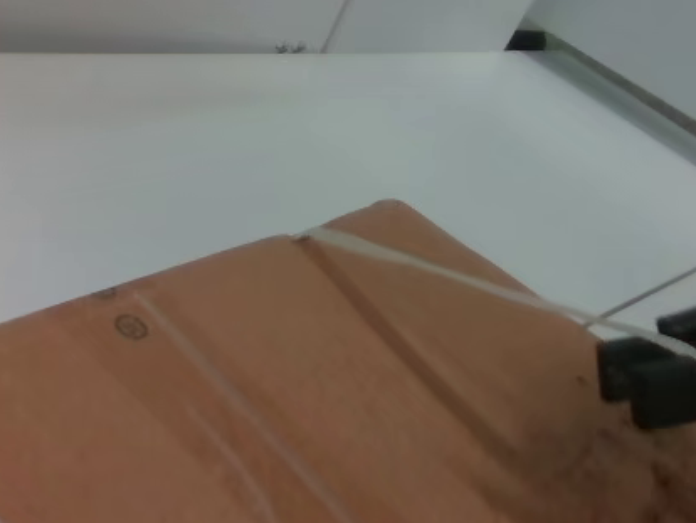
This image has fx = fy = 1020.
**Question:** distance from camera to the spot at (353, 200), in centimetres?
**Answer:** 75.2 centimetres.

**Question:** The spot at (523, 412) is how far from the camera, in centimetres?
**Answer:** About 57.8 centimetres from the camera.

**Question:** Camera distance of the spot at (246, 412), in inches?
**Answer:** Around 18.9 inches.

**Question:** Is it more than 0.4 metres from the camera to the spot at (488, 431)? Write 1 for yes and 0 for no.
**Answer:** 1

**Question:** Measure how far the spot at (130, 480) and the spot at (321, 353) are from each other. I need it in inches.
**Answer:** Looks like 6.1 inches.

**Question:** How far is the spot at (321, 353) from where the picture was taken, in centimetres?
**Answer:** Roughly 54.6 centimetres.

